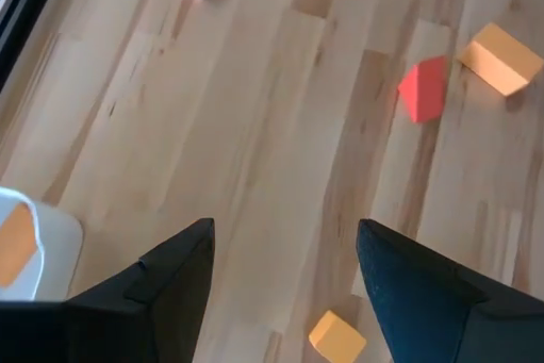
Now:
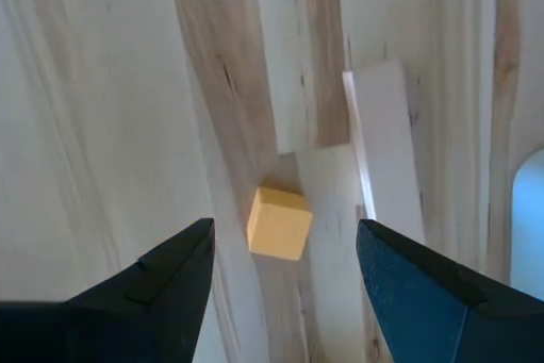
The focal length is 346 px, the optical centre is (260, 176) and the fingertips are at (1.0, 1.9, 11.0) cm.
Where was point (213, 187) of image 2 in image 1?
[296, 302]
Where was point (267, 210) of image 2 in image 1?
[336, 324]
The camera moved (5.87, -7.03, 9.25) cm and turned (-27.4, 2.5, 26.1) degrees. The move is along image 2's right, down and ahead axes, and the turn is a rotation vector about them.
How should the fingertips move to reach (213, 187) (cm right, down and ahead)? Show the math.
In image 1: (296, 302)
Lens distortion: small
Corrected for the turn = (296, 302) rotated by (27.4, -2.5, -26.1) degrees = (293, 113)
Disparity in x = 293 - 213 = 80 px
Pixels from centre = 293 - 260 = 33 px
Depth = (focal length * move right - pixels from centre * move ahead) / disparity = (346 * 5.87 - 33 * 9.25) / 80 = (2031.02 - 305.25) / 80 = 1725.77 / 80 = 21.6 cm
Right of the camera = (x - centre x) * depth / focal length = (213 - 260) * 21.6 / 346 = -2.9 cm
Down from the camera = (y - centre y) * depth / focal length = (187 - 176) * 21.6 / 346 = 0.7 cm
From the fingertips = (right, down, depth) - fingertips = (-2.9, 0.7, 21.6) - (1.0, 1.9, 11.0) = (-3.9, -1.2, 10.6) cm
Would closing now pinch that exact spot? no
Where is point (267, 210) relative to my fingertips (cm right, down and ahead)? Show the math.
In image 1: (336, 324)
Lens distortion: small
Corrected for the turn = (336, 324) rotated by (27.4, -2.5, -26.1) degrees = (334, 114)
Disparity in y = 114 - 210 = -96 px
Pixels from centre = 114 - 176 = -62 px
Depth = (focal length * move down - pixels from centre * move ahead) / disparity = (346 * (-7.03) - (-62) * 9.25) / (-96) = (-2432.38 - (-573.5)) / (-96) = -1858.88 / (-96) = 19.4 cm
Right of the camera = (x - centre x) * depth / focal length = (267 - 260) * 19.4 / 346 = 0.4 cm
Down from the camera = (y - centre y) * depth / focal length = (210 - 176) * 19.4 / 346 = 1.9 cm
From the fingertips = (right, down, depth) - fingertips = (0.4, 1.9, 19.4) - (1.0, 1.9, 11.0) = (-0.6, 0.0, 8.4) cm
Would closing now pinch that exact spot? no
